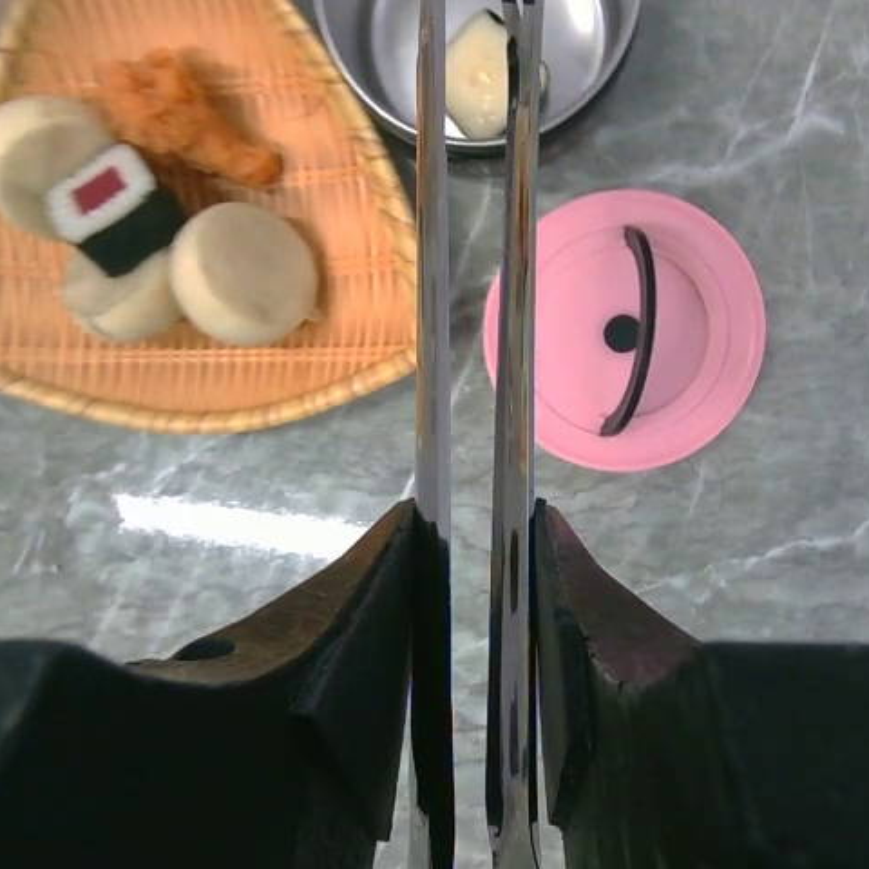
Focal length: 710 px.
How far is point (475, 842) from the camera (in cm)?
36.8
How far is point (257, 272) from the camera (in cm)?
28.5
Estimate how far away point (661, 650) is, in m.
0.074
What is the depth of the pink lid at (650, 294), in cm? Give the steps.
Actual size ≈ 11.8 cm
Edges: (647, 468), (652, 193)
Apparent size = √((652 - 647)² + (468 - 193)²) = 275 px
Distance from the camera = focal length · actual size / apparent size = 710 · 11.8 / 275 = 30.5 cm
